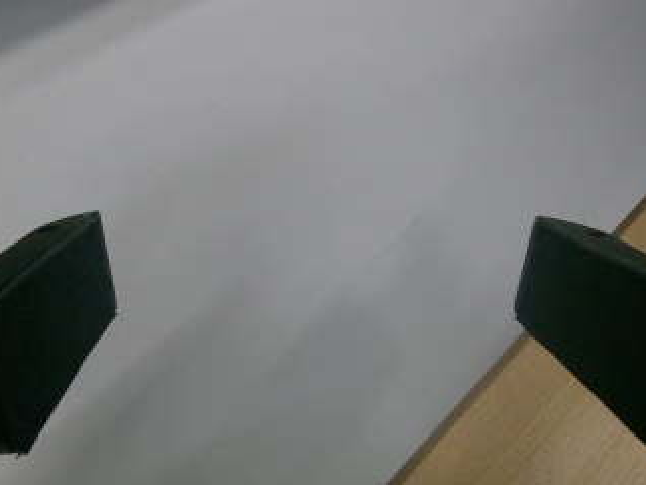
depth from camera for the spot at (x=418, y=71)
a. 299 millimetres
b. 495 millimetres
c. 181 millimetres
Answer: c. 181 millimetres
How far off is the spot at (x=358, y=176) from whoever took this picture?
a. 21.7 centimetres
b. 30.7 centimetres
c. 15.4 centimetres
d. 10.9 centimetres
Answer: c. 15.4 centimetres
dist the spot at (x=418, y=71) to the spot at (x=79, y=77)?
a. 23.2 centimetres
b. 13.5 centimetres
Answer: b. 13.5 centimetres
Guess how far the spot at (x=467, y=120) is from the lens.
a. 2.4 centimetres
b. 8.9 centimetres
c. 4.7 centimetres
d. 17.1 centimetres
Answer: d. 17.1 centimetres
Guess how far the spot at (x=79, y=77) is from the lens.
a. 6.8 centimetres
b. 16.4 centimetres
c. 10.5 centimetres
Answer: b. 16.4 centimetres
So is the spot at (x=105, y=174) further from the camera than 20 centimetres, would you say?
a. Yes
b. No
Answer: b. No
